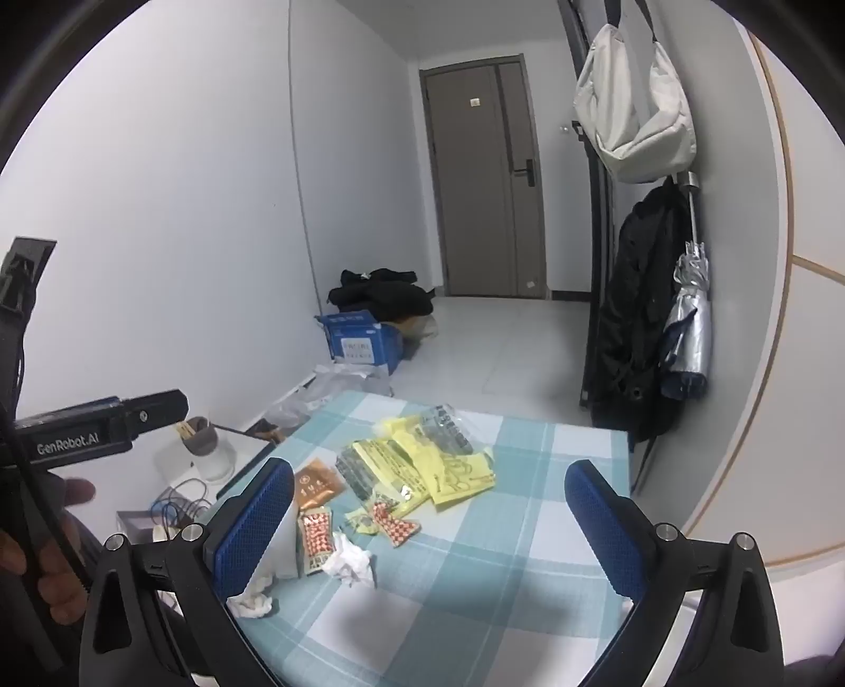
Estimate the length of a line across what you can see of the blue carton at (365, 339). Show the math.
Actual size ≈ 38.9 cm
Opposite edges: (324, 329), (402, 348)
Size in the image = √((402 − 324)² + (348 − 329)²) = 80 px
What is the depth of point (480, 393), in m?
1.287
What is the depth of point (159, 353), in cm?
73.0
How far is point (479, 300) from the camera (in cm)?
248.5
